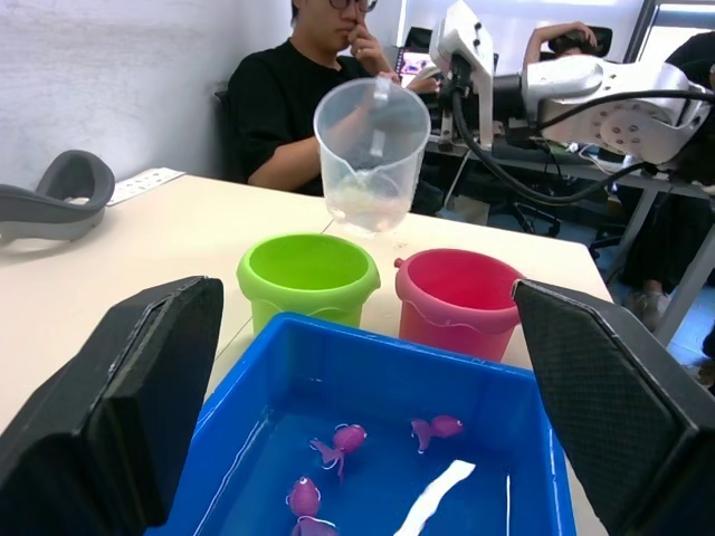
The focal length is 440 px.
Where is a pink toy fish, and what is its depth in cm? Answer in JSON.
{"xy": [349, 438], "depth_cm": 29.6}
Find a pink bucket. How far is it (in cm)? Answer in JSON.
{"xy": [453, 290], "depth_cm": 41.5}
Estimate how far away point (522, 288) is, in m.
0.099
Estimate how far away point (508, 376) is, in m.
0.280
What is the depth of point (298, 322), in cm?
31.5
